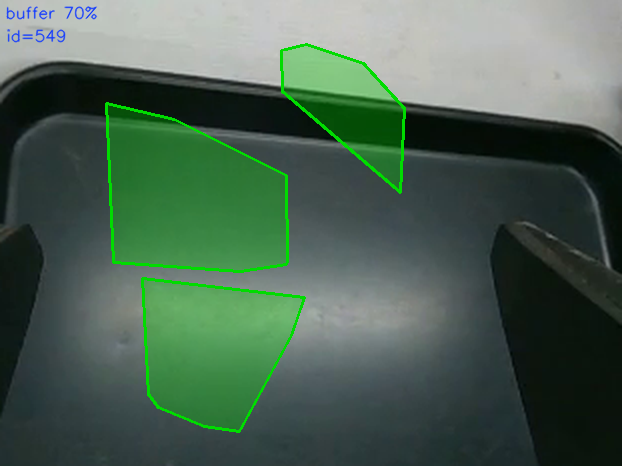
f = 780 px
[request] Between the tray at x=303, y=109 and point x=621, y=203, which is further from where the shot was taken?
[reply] point x=621, y=203
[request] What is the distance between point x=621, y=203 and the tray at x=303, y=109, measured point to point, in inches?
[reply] 7.5
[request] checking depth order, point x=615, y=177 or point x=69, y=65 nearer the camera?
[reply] point x=69, y=65
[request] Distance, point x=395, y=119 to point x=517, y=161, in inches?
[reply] 3.3
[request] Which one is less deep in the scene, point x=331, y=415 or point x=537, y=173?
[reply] point x=331, y=415
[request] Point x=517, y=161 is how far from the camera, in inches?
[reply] 16.8
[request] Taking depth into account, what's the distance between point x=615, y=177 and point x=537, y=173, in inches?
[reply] 1.7
